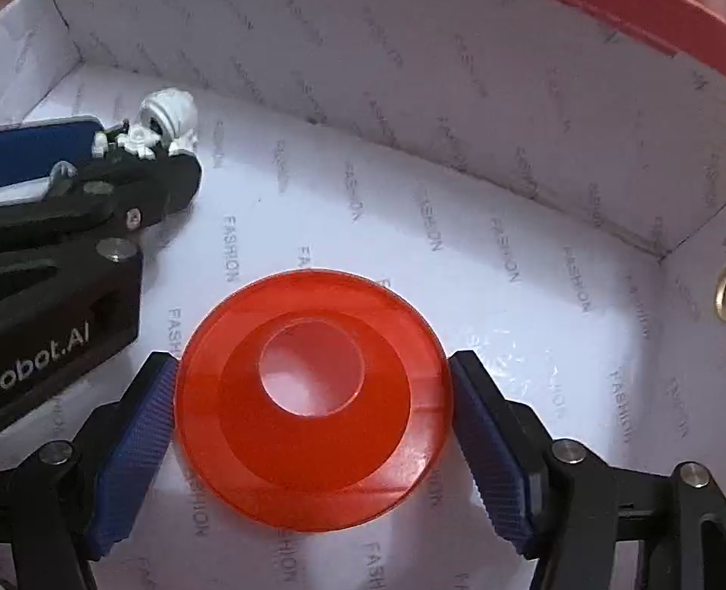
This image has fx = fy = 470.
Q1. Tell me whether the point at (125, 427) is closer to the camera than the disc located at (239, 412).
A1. Yes

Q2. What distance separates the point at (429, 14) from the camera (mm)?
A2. 105 millimetres

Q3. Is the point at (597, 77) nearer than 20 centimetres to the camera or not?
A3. Yes

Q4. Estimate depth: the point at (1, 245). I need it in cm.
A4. 6.3 centimetres

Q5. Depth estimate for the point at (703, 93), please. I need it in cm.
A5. 8.4 centimetres

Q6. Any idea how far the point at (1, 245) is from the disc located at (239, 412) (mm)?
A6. 67 millimetres

